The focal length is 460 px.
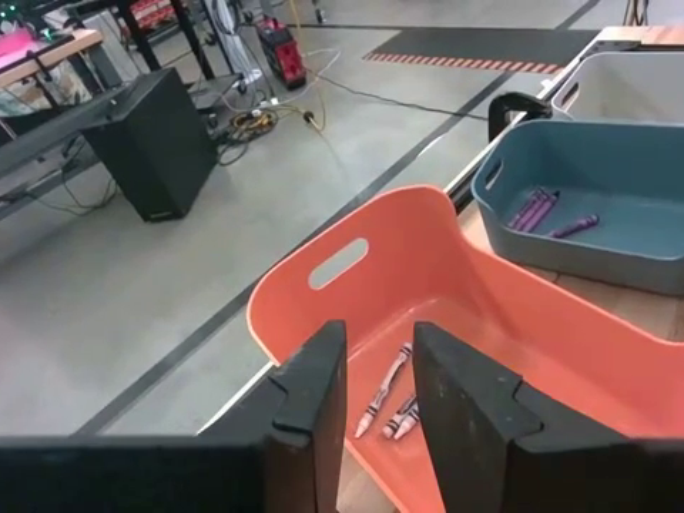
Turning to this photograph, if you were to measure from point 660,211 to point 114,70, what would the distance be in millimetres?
2984

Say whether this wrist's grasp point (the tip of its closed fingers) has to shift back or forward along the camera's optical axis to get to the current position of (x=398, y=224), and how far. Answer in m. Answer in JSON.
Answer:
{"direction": "forward", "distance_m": 0.276}

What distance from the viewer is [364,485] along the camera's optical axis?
32.7cm

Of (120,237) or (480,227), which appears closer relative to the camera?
(480,227)

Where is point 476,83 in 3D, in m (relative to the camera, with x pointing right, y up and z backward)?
(0.752, 0.967, -2.583)

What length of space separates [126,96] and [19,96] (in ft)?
3.722

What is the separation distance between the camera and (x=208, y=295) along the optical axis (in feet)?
6.148

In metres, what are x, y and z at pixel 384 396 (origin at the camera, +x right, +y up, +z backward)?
(0.033, -0.112, -0.368)

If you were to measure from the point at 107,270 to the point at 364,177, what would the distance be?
4.338 feet

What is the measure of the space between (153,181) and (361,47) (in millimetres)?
2039

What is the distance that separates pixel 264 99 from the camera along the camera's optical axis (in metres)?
3.147

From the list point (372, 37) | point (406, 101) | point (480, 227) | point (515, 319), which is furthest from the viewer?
point (372, 37)

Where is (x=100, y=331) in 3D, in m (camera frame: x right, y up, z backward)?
(-1.011, -0.313, -1.910)

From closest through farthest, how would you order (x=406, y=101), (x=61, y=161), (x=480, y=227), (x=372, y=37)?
1. (x=480, y=227)
2. (x=406, y=101)
3. (x=61, y=161)
4. (x=372, y=37)

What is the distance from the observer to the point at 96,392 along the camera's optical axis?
1.660 metres

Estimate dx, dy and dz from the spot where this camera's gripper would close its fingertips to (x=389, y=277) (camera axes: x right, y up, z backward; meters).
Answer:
(0.032, 0.002, -0.297)

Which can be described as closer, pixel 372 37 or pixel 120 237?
pixel 120 237

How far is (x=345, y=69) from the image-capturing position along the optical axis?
3.245m

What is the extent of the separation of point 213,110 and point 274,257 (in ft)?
5.281

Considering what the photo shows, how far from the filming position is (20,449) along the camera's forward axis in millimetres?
34

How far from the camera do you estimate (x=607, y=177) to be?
461 mm

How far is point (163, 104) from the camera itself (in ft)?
7.447

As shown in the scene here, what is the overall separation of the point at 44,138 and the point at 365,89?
1.818 metres

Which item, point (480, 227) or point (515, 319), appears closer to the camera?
point (515, 319)

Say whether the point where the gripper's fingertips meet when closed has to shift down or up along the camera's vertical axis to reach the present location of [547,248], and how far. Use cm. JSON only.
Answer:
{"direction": "up", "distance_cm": 2.7}

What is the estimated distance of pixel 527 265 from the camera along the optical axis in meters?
0.434

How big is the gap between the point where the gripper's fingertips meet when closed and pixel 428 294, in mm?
322
